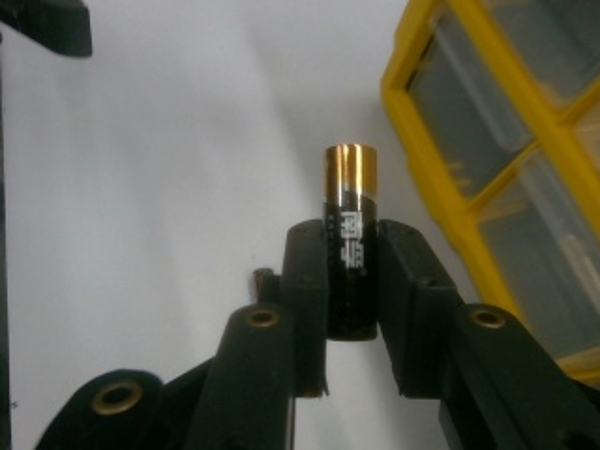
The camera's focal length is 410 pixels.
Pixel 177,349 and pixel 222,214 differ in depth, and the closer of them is pixel 177,349.
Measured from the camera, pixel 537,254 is 0.24 m away.
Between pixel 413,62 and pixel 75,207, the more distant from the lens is pixel 413,62.
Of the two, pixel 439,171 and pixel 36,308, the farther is pixel 439,171.
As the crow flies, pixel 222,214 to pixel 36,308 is 0.12 m.
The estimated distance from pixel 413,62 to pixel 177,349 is 0.26 m.
